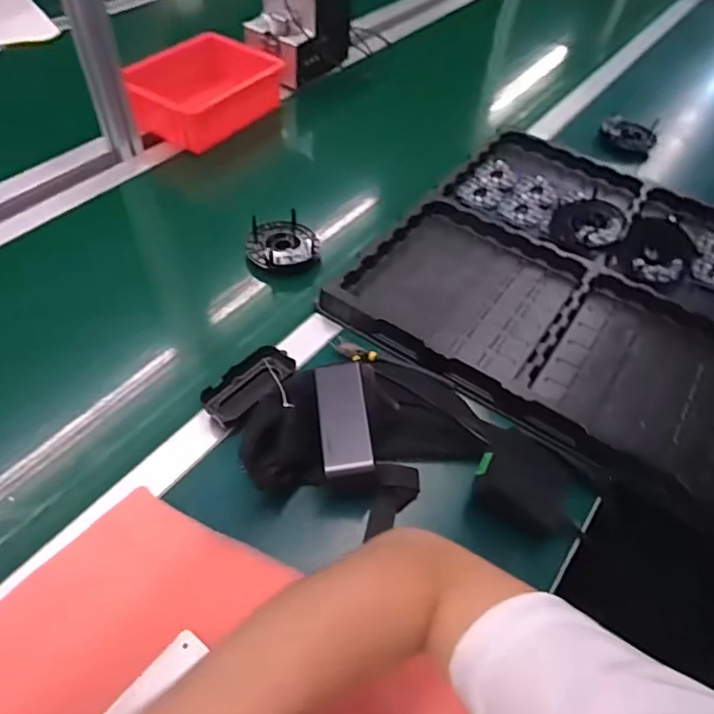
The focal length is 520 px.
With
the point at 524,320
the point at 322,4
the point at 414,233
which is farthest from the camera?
the point at 322,4

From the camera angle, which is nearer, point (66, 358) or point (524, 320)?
point (524, 320)

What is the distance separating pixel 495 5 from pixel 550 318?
153.0cm

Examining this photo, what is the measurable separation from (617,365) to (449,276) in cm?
24.0

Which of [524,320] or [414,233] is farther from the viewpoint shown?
[414,233]

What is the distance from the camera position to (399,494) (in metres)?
0.51

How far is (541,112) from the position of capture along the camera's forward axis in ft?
3.56

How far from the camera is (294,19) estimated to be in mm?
1005

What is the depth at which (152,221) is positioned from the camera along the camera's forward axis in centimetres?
99.7

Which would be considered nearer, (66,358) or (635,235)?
(635,235)

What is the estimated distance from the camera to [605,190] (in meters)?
0.92

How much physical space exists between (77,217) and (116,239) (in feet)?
0.25

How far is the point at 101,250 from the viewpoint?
969 mm

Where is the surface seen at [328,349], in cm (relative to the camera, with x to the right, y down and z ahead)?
(-3.5, -0.6, 62.3)

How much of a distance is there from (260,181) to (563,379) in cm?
73.7

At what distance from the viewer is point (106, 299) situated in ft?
3.33

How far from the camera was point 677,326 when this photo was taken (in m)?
0.71

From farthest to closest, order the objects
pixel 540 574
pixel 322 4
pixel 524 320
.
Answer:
pixel 322 4 → pixel 524 320 → pixel 540 574

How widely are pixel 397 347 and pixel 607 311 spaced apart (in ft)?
0.97

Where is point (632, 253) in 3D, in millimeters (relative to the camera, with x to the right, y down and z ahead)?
(385, -140, 767)

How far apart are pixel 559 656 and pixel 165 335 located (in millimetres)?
1050

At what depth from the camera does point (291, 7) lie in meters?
1.00

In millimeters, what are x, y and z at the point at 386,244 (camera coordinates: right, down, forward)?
(39, -150, 743)
